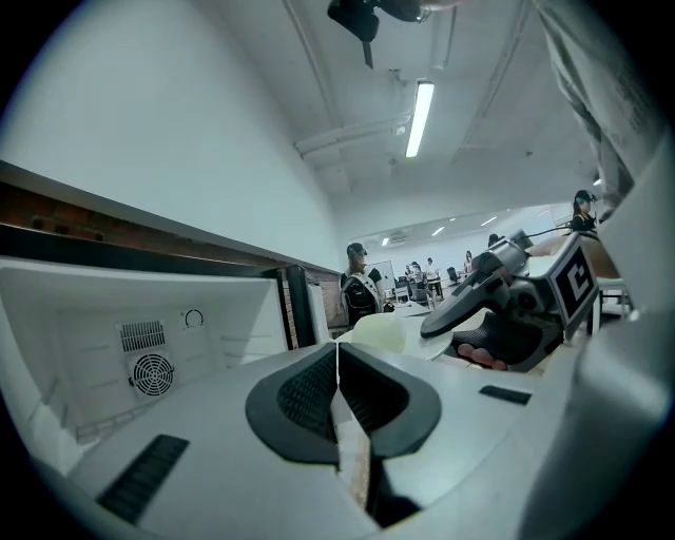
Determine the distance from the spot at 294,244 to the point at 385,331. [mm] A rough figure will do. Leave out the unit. 1071
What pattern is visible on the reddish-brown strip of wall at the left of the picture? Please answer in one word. Brick
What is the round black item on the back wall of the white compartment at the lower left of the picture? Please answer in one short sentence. It is a circular fan grille.
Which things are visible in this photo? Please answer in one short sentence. Visible are an open white compartment, black gripper jaws, another hand-held gripper device, several people and ceiling lights.
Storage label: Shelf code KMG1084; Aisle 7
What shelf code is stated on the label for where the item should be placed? Shelf code KMG1084
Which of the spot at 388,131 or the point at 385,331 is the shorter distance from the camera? point at 385,331
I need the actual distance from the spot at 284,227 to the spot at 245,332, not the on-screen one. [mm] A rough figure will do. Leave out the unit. 853
